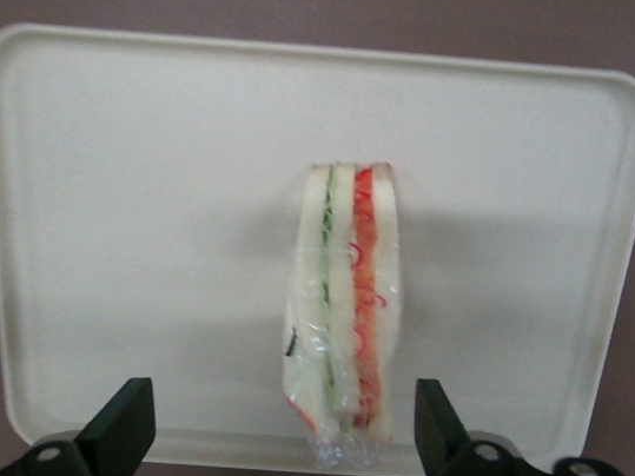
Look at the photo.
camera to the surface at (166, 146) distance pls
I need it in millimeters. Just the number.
264

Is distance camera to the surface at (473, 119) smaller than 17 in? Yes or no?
Yes.

